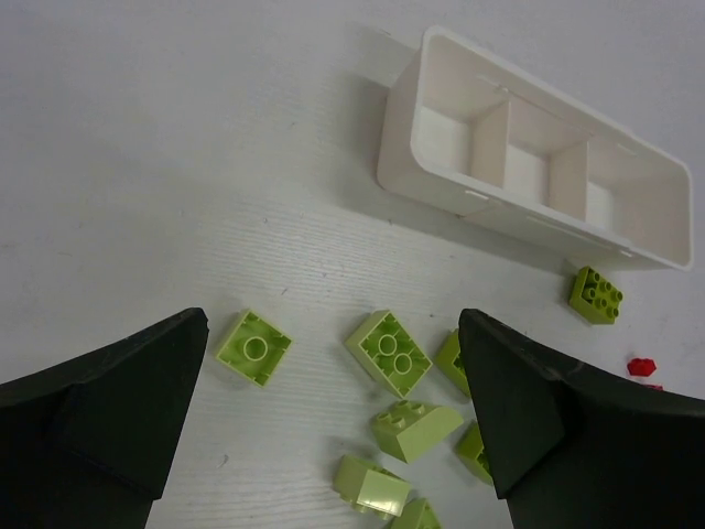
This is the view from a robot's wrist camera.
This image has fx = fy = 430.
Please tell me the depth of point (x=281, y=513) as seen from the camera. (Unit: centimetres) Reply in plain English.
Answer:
The depth of point (x=281, y=513) is 24.8 centimeters.
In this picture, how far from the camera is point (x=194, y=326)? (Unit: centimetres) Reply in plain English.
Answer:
The camera is separated from point (x=194, y=326) by 13.7 centimeters.
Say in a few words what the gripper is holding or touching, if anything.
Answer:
Nothing held between the jaws
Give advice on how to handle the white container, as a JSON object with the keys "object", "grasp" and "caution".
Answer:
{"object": "white container", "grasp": "pinch one of the thin upright walls or dividers from above", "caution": "use gentle force and keep it level"}
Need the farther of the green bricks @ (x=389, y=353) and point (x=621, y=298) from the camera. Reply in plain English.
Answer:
Of the two, the green bricks @ (x=389, y=353) and point (x=621, y=298), the farther is point (x=621, y=298).
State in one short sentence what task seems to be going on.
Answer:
The gripper seems to be picking up toy bricks, perhaps to sort them into the white container.
